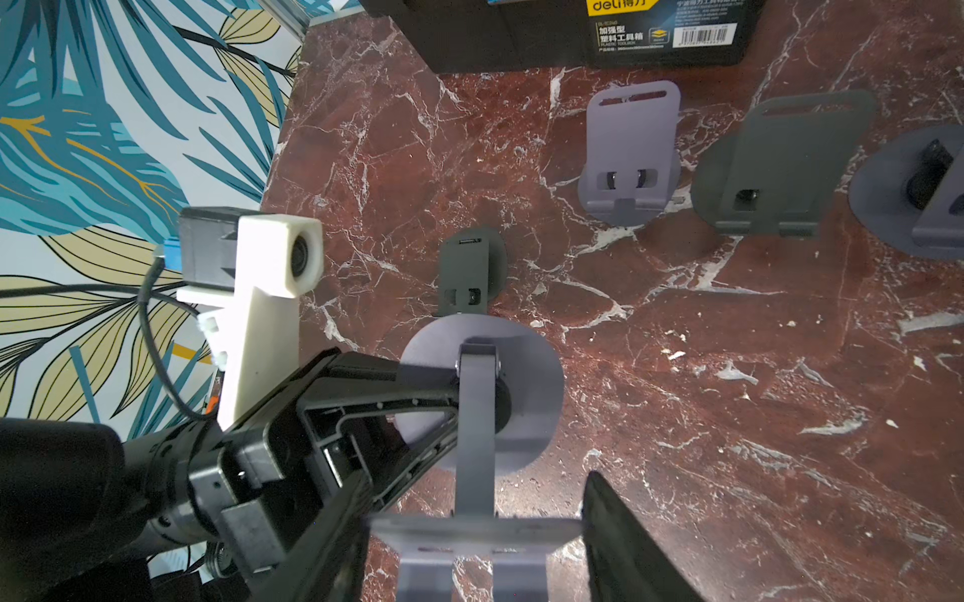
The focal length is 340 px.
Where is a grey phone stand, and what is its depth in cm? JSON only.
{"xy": [630, 172], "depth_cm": 25.9}
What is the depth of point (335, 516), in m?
0.08
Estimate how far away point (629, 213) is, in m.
0.31
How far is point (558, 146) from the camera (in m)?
0.35
